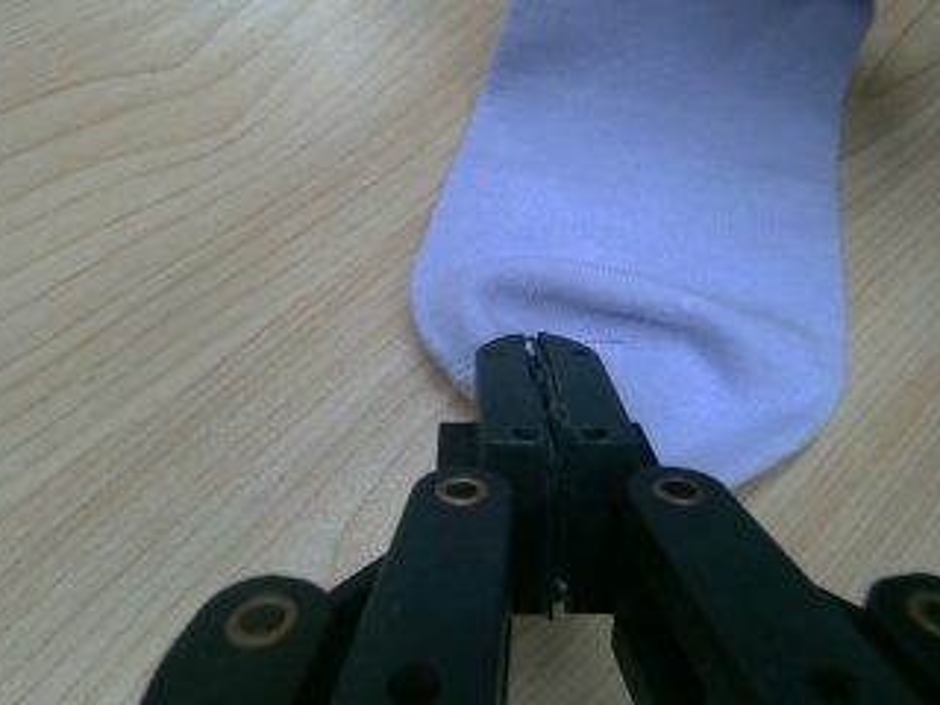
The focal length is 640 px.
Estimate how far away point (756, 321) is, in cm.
10.3
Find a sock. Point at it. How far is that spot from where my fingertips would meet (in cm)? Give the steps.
Where the fingertips would meet: at (518, 395), depth ≈ 11.4 cm
Sock: at (635, 227), depth ≈ 11.5 cm
Forward = object depth - fingertip depth = 11.5 - 11.4 = 0.1 cm
Right of the fingertips ≈ 2.1 cm
Down from the fingertips ≈ -3.0 cm
Distance = √(forward² + right² + down²) = √(0.1² + 2.1² + (-3.0)²) = 3.7 cm
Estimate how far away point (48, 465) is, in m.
0.11
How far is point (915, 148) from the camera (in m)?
0.14
